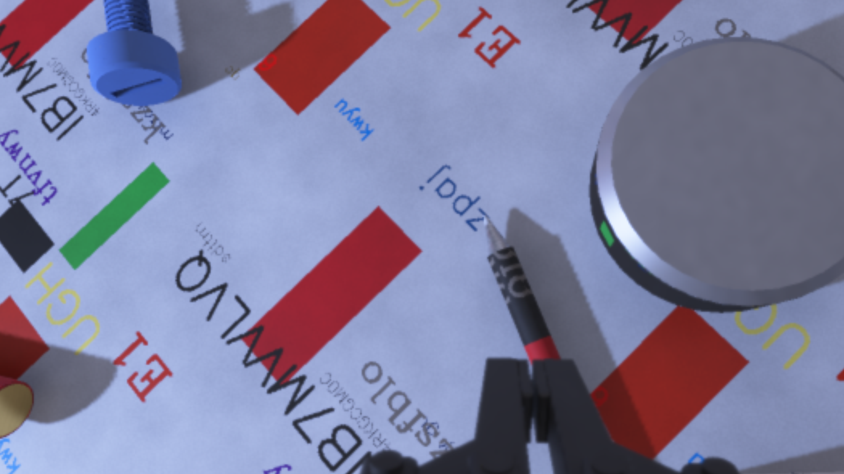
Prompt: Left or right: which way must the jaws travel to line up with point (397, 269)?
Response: left

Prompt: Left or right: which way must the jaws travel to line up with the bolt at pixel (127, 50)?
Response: left

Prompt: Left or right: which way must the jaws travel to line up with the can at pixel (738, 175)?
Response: right

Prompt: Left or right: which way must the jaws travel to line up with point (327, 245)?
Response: left

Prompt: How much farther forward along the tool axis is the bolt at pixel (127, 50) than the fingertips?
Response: 111 mm

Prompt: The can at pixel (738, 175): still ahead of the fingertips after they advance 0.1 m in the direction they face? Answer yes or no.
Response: no

